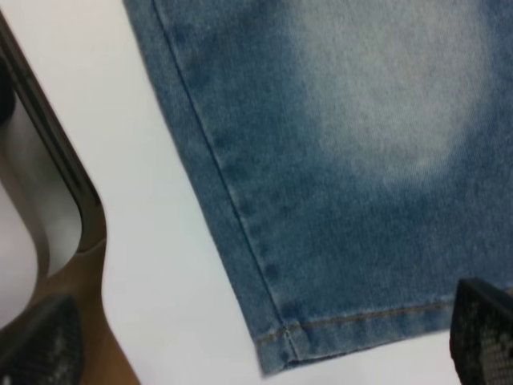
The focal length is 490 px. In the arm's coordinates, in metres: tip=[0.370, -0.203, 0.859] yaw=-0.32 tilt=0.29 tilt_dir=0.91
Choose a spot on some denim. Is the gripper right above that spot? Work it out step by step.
Denim: pixel (341, 127)
Going straight down, the gripper lands at: (231, 226)
Error right in the image ≈ 0.054 m
Error up in the image ≈ 0.047 m
Image right, in the arm's axes = (cos(yaw), sin(yaw)) = (cos(-0.32), sin(-0.32)) = (0.949, -0.315)
Image up, in the arm's axes = (-sin(yaw), cos(yaw)) = (0.315, 0.949)
Move = error right × image right + error up × image up = 0.054 × (0.949, -0.315) + 0.047 × (0.315, 0.949) = (0.066, 0.028) m
Goal = tip + move = (0.370, -0.203) + (0.066, 0.028) = (0.436, -0.175) m
Distance to move = √(0.066² + 0.028²) = 0.072 m
Lined up (within 0.02 m)? 0.072 ≥ 0.02, so no
